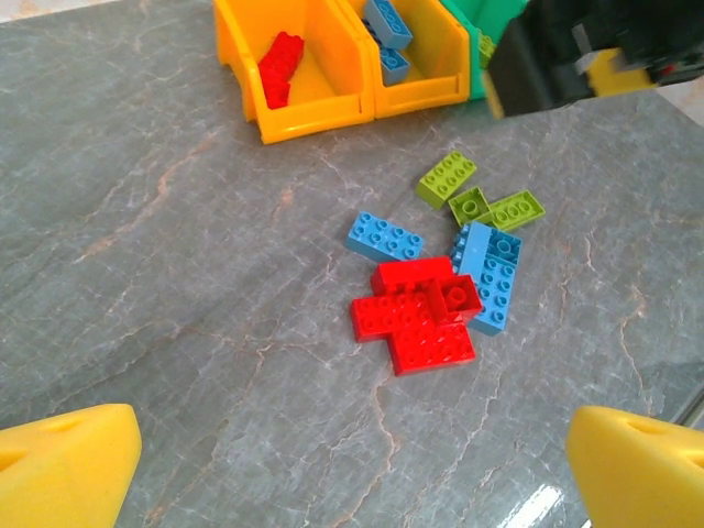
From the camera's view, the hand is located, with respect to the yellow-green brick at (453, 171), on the left.
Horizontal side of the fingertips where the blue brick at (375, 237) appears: right
